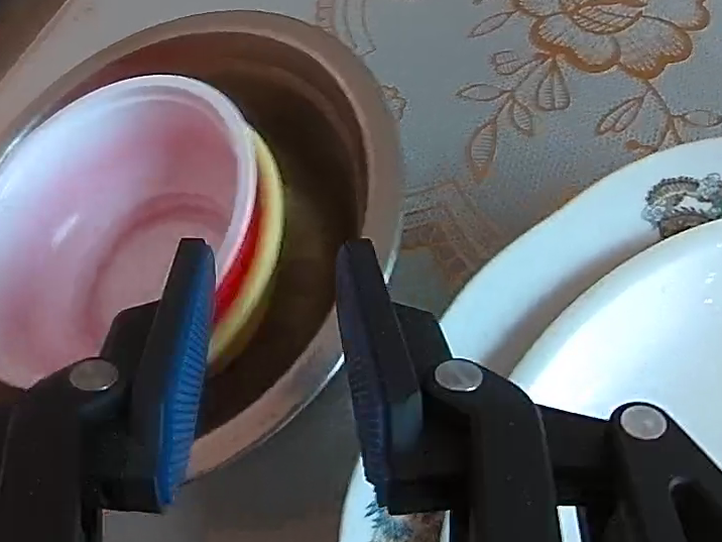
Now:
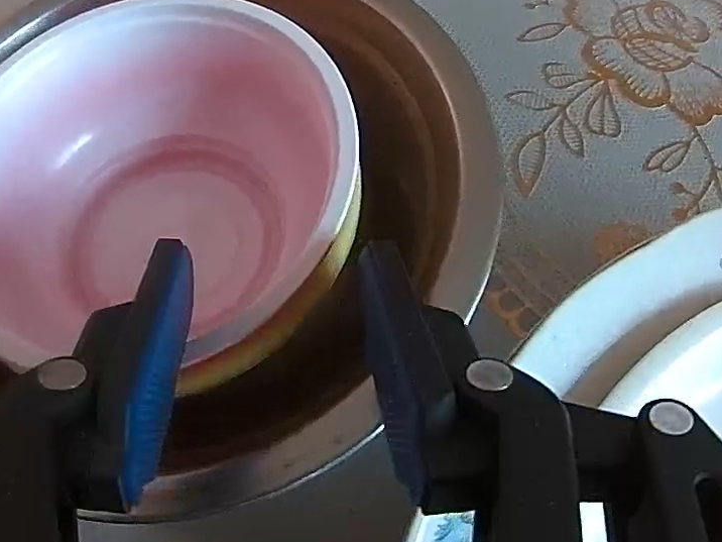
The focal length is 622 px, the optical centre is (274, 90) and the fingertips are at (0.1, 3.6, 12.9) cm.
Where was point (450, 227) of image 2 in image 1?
[365, 227]
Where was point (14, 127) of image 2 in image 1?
[17, 217]
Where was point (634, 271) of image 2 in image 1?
[547, 236]
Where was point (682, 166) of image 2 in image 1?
[636, 122]
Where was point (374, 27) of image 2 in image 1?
[305, 67]
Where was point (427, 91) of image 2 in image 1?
[348, 115]
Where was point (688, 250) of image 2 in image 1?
[605, 207]
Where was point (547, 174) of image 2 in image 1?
[499, 159]
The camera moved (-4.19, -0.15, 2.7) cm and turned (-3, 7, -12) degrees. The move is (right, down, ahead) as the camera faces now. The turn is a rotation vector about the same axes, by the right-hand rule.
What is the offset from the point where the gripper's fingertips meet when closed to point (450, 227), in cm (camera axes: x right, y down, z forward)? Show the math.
Same point in image 1: (365, 227)
Lens distortion: small
With the camera's turn undone = (365, 227) rotated by (3, -7, 12) degrees = (262, 200)
Disparity in x = 262 − 450 = -188 px
Pixels from centre = 262 − 274 = -12 px
Depth = (focal length × move right − pixels from centre × move ahead) ÷ disparity = (622 × (-4.19) − (-12) × 2.7) ÷ (-188) = (-2606.18 − (-32.4)) ÷ (-188) = -2573.78 ÷ (-188) = 13.7 cm
Right of the camera ≈ 4.1 cm
Down from the camera ≈ 3.1 cm
From the fingertips = (right, down, depth) − fingertips = (4.1, 3.1, 13.7) − (0.1, 3.6, 12.9) = (4.0, -0.5, 0.8) cm
Would closing now pinch that exact spot? maybe
